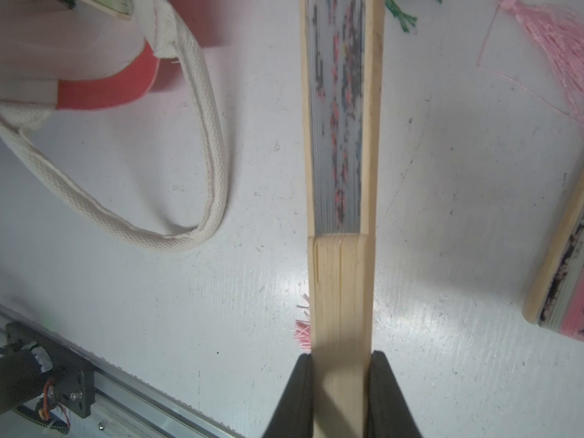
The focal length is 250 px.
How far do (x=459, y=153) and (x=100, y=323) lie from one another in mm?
384

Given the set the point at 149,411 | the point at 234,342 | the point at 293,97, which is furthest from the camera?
the point at 149,411

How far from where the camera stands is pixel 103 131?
0.877 feet

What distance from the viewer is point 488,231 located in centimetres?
12.7

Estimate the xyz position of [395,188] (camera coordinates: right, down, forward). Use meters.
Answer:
(0.065, -0.017, 0.147)

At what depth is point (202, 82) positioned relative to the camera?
0.18 m

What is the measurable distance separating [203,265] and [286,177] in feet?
0.36

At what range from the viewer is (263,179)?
190 mm

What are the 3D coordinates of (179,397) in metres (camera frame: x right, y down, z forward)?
(-0.111, 0.166, 0.255)

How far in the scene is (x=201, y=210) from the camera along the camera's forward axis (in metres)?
0.22

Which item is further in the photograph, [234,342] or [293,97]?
[234,342]

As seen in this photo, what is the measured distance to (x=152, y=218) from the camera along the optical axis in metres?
0.25

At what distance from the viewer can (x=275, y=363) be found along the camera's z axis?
200mm

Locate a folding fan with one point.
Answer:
(339,152)

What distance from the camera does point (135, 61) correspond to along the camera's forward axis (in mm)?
216

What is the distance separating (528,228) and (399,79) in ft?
0.35

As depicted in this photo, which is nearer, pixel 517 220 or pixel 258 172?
pixel 517 220

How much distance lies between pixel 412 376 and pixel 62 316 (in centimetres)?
40.9
